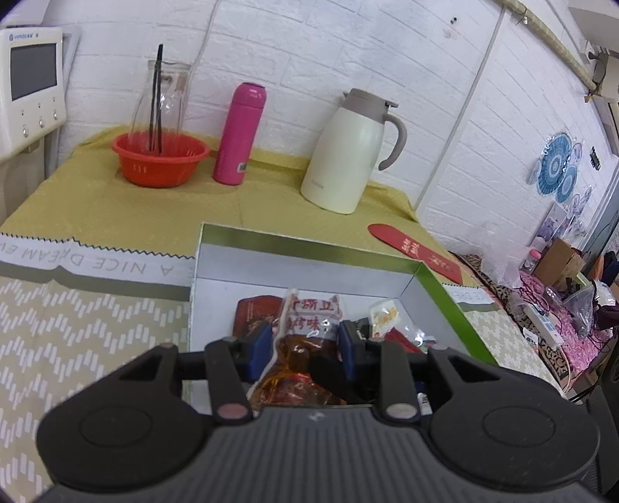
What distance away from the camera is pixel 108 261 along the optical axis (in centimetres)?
25.3

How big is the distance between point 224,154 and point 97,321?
1.289 feet

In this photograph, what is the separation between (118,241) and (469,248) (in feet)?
3.66

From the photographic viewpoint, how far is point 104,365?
6.62 inches

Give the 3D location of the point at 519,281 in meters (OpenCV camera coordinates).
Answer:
(0.761, 0.090, 0.900)

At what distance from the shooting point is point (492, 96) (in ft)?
2.14

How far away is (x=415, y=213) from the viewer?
82.7cm

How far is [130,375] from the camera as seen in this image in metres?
0.07

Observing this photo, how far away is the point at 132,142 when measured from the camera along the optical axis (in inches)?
15.04

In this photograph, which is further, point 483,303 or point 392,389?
point 483,303

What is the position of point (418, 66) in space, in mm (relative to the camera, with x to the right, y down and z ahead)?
(244, -468, 563)

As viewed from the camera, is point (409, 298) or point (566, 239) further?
point (566, 239)

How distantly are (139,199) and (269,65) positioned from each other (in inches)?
14.50

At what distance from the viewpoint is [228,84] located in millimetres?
488

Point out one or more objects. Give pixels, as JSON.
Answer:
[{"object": "clear snack packet", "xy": [306, 348]}]

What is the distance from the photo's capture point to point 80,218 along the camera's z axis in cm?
28.1

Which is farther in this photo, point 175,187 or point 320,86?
point 320,86

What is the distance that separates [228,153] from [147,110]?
0.587 feet
